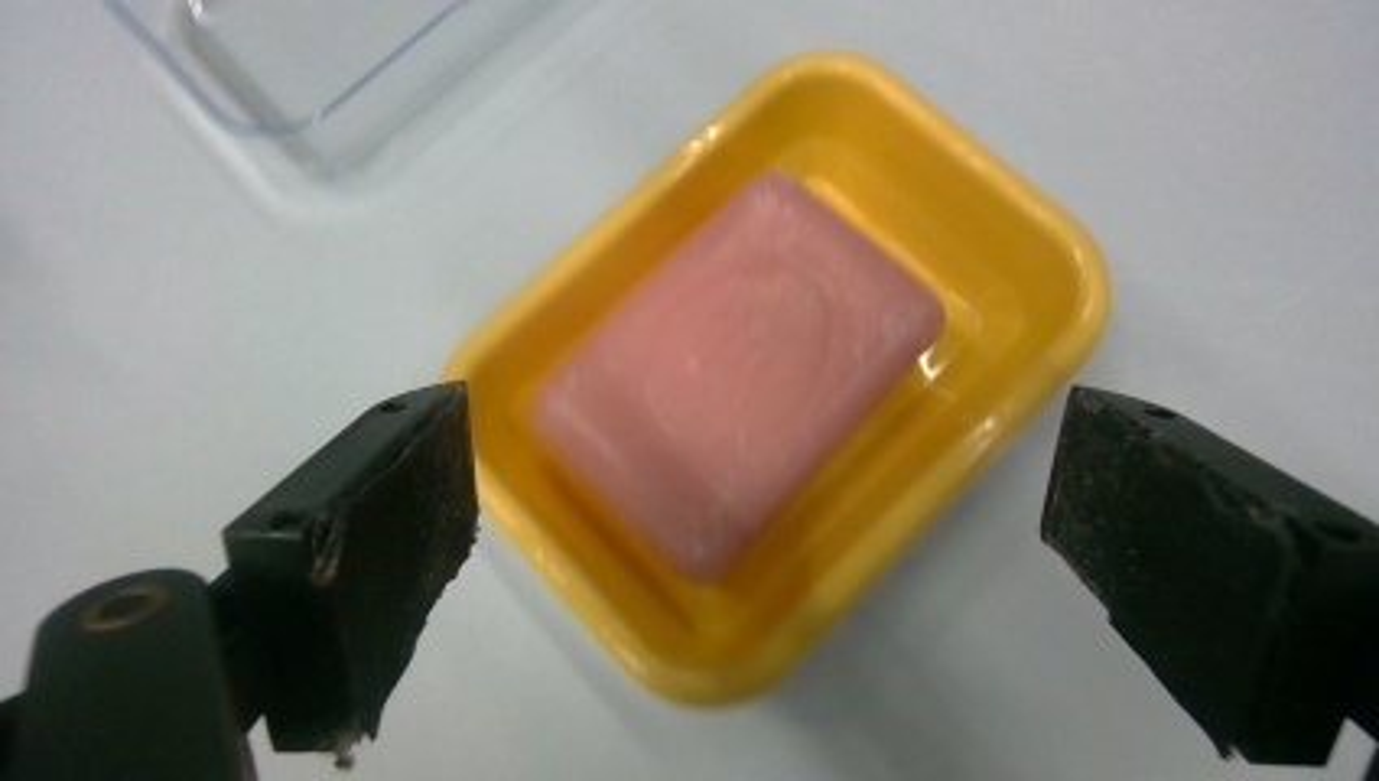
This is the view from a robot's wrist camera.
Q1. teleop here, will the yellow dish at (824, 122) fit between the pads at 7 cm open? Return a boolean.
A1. false

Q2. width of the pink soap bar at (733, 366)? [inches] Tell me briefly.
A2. The pink soap bar at (733, 366) measures 2.0 in across.

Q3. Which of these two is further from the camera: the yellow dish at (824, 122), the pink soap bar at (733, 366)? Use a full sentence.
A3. In terms of distance to the camera, between the yellow dish at (824, 122) and the pink soap bar at (733, 366) the larger belongs to the yellow dish.

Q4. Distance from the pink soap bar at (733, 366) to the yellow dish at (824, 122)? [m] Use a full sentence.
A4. The direct distance between the yellow dish at (824, 122) and the pink soap bar at (733, 366) works out to 0.070 m.

